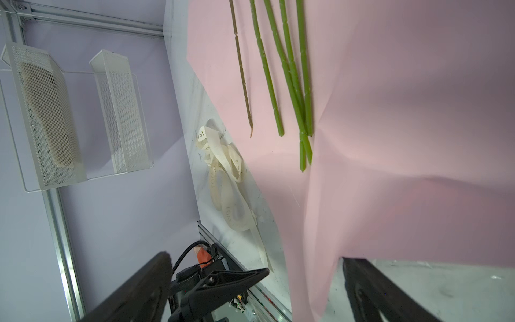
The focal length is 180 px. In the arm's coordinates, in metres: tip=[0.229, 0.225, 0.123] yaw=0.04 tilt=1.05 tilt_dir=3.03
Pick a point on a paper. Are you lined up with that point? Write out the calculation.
Paper: pixel (397, 128)
Going straight down, the gripper lands at: (364, 199)
Error right in the picture ≈ 0.011 m
Error up in the picture ≈ 0.057 m
Picture right, in the arm's axes = (cos(yaw), sin(yaw)) = (cos(0.04), sin(0.04)) = (0.999, 0.040)
Picture up, in the arm's axes = (-sin(yaw), cos(yaw)) = (-0.040, 0.999)
Move = error right × picture right + error up × picture up = 0.011 × (0.999, 0.040) + 0.057 × (-0.040, 0.999) = (0.009, 0.057) m
Target = tip + move = (0.229, 0.225) + (0.009, 0.057) = (0.238, 0.282) m
Distance to move = √(0.009² + 0.057²) = 0.058 m
Lined up (within 0.02 m)? 0.058 ≥ 0.02, so no
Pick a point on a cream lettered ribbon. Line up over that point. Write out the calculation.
Cream lettered ribbon: pixel (222, 159)
Going straight down, the gripper lands at: (364, 199)
Error right in the picture ≈ -0.251 m
Error up in the picture ≈ -0.041 m, after correcting for the viewing angle (in raw pixels, the point is above the landing spot)
Picture right, in the arm's axes = (cos(yaw), sin(yaw)) = (cos(0.04), sin(0.04)) = (0.999, 0.040)
Picture up, in the arm's axes = (-sin(yaw), cos(yaw)) = (-0.040, 0.999)
Move = error right × picture right + error up × picture up = -0.251 × (0.999, 0.040) + (-0.041) × (-0.040, 0.999) = (-0.249, -0.051) m
Target = tip + move = (0.229, 0.225) + (-0.249, -0.051) = (-0.020, 0.174) m
Distance to move = √((-0.249)² + (-0.051)²) = 0.254 m
Lined up before the move (within 0.02 m)? 0.254 ≥ 0.02, so no
